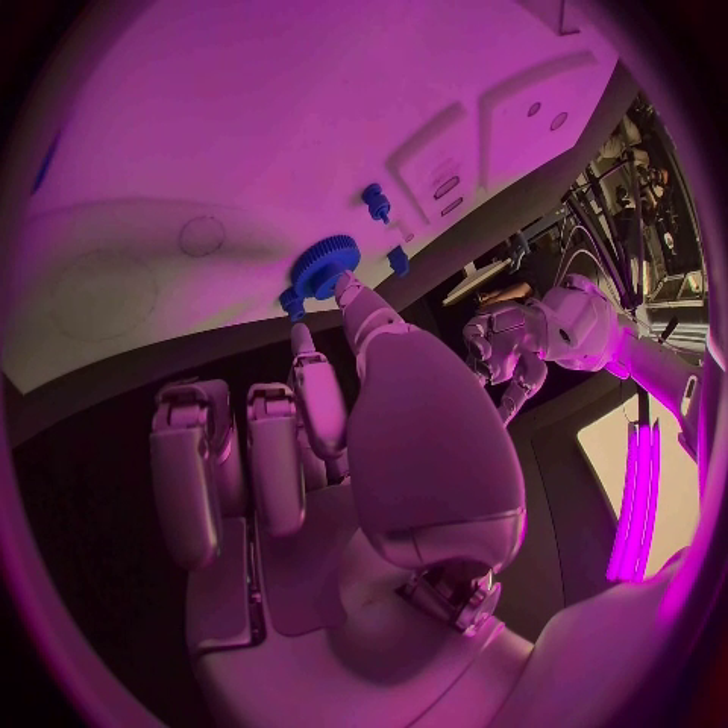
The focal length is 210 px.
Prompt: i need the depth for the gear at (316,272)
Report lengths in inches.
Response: Around 5.9 in.

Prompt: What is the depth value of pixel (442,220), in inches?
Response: Around 7.4 in.

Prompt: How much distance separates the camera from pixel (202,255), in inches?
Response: Around 3.3 in.

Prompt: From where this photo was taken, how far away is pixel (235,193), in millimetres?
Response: Around 66 mm.

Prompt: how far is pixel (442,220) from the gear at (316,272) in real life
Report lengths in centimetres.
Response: Around 14.4 cm.

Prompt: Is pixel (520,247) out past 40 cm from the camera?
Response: Yes.

